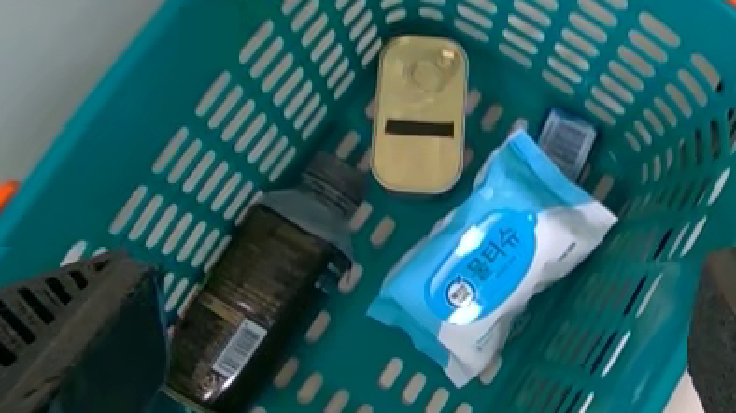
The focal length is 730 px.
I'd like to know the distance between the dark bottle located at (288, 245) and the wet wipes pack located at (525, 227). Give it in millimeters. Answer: 136 millimeters
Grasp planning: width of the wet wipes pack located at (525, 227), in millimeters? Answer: 68 millimeters
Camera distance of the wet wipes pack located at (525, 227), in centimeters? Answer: 42.4 centimeters
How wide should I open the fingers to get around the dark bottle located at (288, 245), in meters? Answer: 0.058 meters
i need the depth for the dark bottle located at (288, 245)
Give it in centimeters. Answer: 41.4 centimeters
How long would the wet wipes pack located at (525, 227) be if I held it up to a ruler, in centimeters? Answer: 14.0 centimeters
